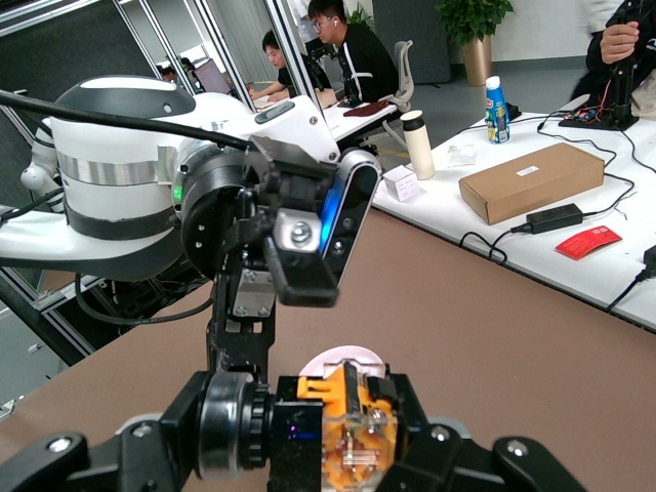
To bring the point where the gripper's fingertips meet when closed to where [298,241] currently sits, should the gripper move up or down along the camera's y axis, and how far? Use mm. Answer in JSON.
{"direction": "up", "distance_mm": 63}

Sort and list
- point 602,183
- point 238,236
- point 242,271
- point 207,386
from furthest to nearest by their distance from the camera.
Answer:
point 602,183, point 242,271, point 238,236, point 207,386

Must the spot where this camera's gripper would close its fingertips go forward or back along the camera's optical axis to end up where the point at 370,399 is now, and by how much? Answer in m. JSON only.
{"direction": "back", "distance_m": 0.029}

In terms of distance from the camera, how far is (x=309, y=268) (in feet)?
0.559

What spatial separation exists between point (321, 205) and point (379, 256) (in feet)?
2.729

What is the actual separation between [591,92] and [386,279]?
38.42 inches

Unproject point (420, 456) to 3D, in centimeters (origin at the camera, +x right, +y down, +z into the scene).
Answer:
(2.3, 5.4, 10.2)

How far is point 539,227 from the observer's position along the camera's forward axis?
34.60 inches

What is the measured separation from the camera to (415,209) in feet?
3.759

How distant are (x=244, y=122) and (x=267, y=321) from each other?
14.5cm

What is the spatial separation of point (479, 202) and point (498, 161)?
31.7 cm

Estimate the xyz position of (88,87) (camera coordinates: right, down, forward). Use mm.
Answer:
(-166, -110, 269)

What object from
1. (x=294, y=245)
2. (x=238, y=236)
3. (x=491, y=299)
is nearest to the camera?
(x=294, y=245)

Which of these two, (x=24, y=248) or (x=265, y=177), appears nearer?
(x=265, y=177)

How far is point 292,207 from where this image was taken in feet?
0.621

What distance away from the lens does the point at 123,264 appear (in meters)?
0.329

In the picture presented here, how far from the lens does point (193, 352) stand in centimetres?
97.0

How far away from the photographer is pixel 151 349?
1042mm

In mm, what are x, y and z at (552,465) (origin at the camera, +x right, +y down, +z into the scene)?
(55, 54, 98)

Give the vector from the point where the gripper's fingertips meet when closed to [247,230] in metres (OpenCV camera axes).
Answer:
(-0.034, -0.069, 0.052)

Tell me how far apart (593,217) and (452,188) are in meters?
0.395

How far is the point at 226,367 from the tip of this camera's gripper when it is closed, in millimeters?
157

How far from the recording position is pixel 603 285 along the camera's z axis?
0.720m

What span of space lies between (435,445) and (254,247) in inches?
5.92

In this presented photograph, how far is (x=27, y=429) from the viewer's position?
3.098 feet

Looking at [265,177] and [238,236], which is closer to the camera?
[265,177]

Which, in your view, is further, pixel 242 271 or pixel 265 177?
pixel 242 271
